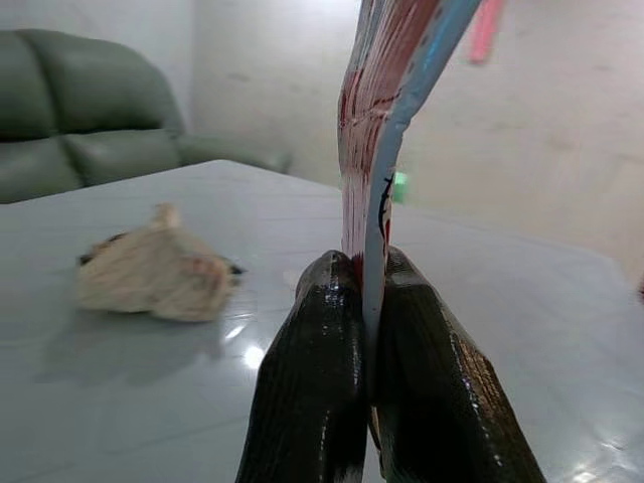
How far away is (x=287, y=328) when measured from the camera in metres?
0.067

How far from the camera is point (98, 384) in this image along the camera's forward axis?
0.255m

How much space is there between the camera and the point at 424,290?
0.069 m

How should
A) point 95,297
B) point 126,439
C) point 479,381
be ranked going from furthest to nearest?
point 95,297 > point 126,439 > point 479,381

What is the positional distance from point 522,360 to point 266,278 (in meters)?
0.250

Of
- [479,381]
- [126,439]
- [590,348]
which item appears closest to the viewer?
[479,381]

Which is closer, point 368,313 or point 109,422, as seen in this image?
point 368,313

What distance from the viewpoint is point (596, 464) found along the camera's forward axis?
0.261 m

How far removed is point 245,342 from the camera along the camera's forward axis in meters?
0.316

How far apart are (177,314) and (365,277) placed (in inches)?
11.19

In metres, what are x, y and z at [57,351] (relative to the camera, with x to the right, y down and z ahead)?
(-0.179, 0.077, 0.278)

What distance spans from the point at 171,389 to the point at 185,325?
7.2 centimetres

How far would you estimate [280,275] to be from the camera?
0.425 metres

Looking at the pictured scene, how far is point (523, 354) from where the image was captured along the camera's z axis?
1.213 feet

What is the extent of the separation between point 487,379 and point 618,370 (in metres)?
0.405

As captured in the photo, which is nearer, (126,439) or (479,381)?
(479,381)

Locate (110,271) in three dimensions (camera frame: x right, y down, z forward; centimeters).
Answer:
(-16.0, 2.5, 30.9)

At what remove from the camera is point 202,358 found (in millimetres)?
292

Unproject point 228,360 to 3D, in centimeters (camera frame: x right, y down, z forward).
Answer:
(-6.6, 8.8, 29.3)

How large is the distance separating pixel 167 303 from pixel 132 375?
0.213 ft

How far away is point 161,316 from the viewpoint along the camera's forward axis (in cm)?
32.2

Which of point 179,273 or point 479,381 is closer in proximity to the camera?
point 479,381

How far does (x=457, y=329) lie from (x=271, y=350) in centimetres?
3.0
